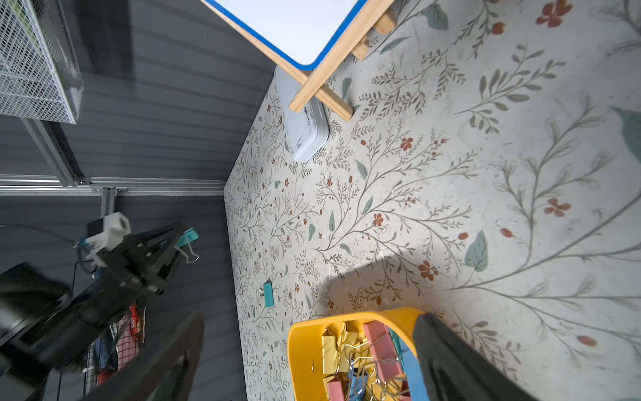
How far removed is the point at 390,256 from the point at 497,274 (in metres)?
0.10

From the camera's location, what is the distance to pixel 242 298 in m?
0.76

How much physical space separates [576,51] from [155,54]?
0.60 m

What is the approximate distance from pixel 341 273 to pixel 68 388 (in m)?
0.75

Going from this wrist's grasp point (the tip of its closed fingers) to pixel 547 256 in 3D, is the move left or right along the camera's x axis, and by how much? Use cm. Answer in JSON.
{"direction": "right", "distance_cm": 16.8}

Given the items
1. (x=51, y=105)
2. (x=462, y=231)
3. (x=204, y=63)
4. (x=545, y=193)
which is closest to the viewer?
(x=545, y=193)

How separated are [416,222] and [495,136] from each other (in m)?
0.10

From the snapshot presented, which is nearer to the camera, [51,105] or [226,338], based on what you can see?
[51,105]

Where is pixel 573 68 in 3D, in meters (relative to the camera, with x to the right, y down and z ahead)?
(0.174, -0.079, 0.149)

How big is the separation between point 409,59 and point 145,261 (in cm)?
41.4

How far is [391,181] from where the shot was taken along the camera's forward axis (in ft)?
0.88

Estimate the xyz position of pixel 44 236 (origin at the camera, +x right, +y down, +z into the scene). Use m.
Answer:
(-0.777, 0.111, 0.657)

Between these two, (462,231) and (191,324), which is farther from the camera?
(462,231)

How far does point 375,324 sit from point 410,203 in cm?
13.5

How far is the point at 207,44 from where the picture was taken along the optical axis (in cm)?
45.5

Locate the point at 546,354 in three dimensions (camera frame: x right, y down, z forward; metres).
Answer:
(0.168, 0.105, 0.161)

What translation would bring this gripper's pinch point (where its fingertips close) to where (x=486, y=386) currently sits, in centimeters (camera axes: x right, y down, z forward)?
(4.6, -0.4, -3.6)

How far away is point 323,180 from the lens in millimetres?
377

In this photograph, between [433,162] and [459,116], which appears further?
[433,162]

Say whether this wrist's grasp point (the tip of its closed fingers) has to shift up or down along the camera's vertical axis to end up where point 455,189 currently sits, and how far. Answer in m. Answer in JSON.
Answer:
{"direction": "up", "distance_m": 0.056}

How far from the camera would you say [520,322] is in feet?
0.56

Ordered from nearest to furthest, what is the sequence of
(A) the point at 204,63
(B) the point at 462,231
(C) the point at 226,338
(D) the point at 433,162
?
1. (B) the point at 462,231
2. (D) the point at 433,162
3. (A) the point at 204,63
4. (C) the point at 226,338

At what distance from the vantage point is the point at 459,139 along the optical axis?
20.6 centimetres

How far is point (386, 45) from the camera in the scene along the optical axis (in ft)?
0.89

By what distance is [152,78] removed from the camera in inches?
19.19

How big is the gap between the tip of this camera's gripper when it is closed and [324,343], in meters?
0.29

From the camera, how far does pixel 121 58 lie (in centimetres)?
43.7
